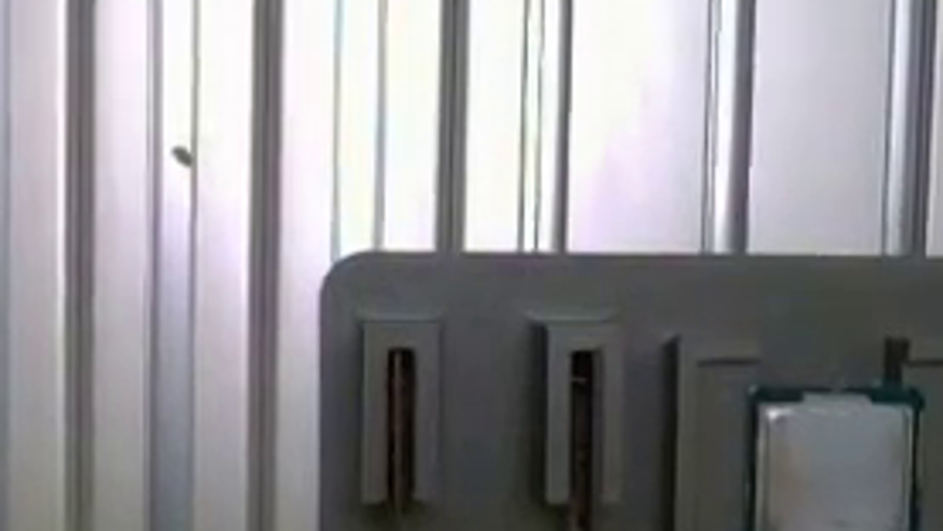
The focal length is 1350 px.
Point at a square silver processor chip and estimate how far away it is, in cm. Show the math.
Pixel: (832, 451)
Edge pixels: (754, 478), (914, 478)
Size in the image = 914 - 754 = 160 px
True size: about 3.3 cm
Distance from the camera = focal length * true size / size in the image = 1350 * 3.3 / 160 = 27.8 cm
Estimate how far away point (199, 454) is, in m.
0.291
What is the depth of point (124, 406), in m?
0.291
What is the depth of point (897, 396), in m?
0.275
